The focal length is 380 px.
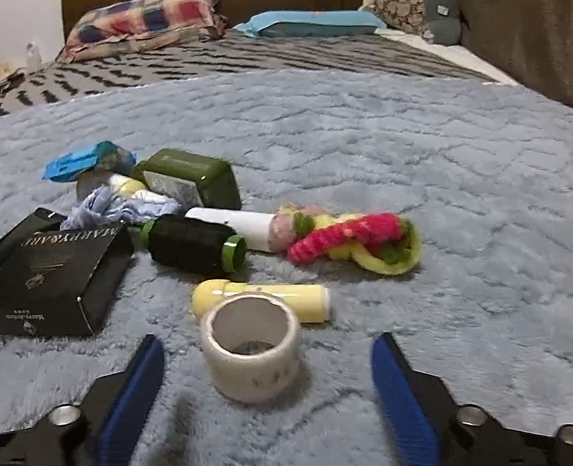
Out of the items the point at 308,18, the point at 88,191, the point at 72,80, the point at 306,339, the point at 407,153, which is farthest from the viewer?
the point at 308,18

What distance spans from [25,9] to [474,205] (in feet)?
7.12

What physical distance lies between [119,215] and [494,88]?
716 millimetres

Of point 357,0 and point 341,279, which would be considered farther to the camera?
point 357,0

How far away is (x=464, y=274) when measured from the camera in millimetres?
177

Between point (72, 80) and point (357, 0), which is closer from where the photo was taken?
point (72, 80)

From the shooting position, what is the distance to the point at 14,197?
0.28 metres

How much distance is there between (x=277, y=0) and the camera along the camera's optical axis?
5.083 feet

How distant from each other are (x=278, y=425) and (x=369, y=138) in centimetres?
28.7

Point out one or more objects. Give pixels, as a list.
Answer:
- tape roll (252,345)

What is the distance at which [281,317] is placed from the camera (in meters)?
0.13

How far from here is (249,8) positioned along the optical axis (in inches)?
60.99

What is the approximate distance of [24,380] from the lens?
0.415ft

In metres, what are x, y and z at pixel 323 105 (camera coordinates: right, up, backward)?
(0.046, 0.154, -0.438)

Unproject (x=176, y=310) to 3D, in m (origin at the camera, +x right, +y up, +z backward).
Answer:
(-0.050, -0.035, -0.164)

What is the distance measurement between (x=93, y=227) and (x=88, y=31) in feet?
4.74

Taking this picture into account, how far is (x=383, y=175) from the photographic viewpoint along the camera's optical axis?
27.6 centimetres

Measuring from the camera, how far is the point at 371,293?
0.555 ft
